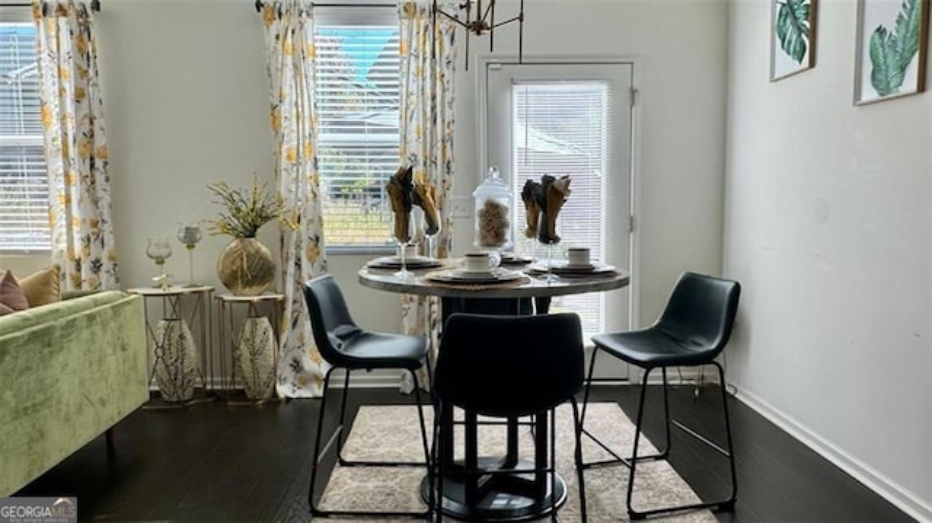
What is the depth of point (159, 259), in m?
3.812
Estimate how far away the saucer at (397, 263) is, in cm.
264.6
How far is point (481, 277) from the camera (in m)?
2.189
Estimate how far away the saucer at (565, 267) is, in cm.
239.5
